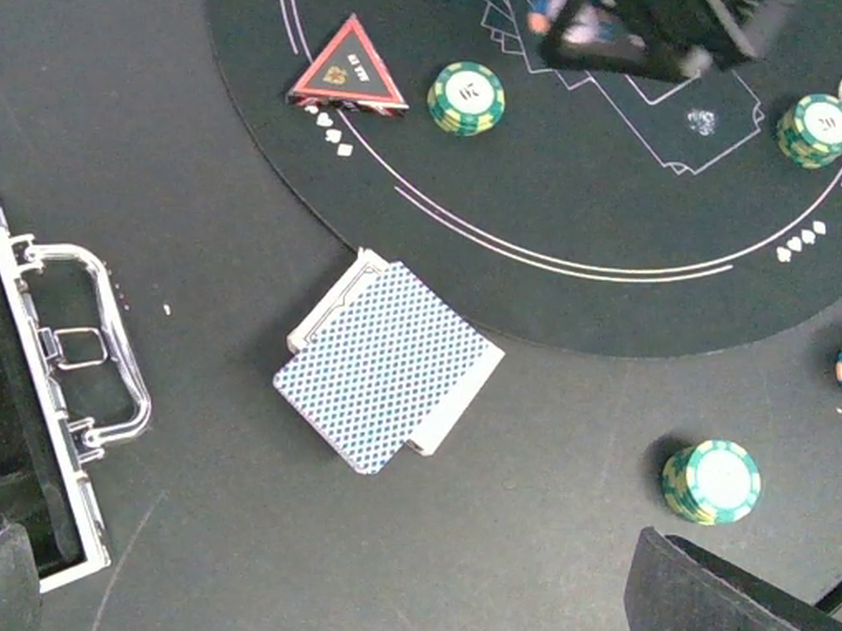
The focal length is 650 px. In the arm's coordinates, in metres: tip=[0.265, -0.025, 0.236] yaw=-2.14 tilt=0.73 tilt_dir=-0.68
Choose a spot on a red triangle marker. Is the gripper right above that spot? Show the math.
Red triangle marker: pixel (347, 77)
Going straight down, the gripper lands at: (287, 543)
Gap right in the picture ≈ 0.026 m
Gap up in the picture ≈ 0.254 m
Picture right, in the arm's axes = (cos(yaw), sin(yaw)) = (cos(-2.14), sin(-2.14)) = (-0.539, -0.842)
Picture up, in the arm's axes = (-sin(yaw), cos(yaw)) = (0.842, -0.539)
Move = gap right × picture right + gap up × picture up = 0.026 × (-0.539, -0.842) + 0.254 × (0.842, -0.539) = (0.200, -0.159) m
Target = tip + move = (0.265, -0.025) + (0.200, -0.159) = (0.465, -0.184) m
Length of the move = √(0.200² + (-0.159)²) = 0.256 m
Lined up (within 0.02 m)? 0.256 ≥ 0.02, so no
